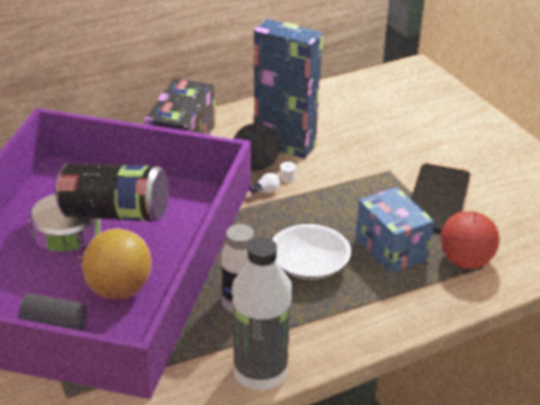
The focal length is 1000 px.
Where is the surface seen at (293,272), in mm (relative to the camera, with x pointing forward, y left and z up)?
(1175, -28, -83)

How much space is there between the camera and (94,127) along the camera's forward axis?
1.356m

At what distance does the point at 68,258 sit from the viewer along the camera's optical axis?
48.27 inches

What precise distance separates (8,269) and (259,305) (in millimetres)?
376

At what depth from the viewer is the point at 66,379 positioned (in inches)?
41.70

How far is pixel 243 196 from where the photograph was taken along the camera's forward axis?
132.6cm

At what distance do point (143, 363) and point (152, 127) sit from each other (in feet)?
1.370

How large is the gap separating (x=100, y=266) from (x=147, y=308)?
0.080 meters

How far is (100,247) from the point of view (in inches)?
44.21

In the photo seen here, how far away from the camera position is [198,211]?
1308mm

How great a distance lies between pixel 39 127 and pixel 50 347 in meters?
0.431

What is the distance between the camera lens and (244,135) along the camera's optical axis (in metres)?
1.354

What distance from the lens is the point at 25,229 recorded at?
50.09 inches

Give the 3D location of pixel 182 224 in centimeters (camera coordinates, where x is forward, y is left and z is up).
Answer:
(128.6, 11.3, -2.8)
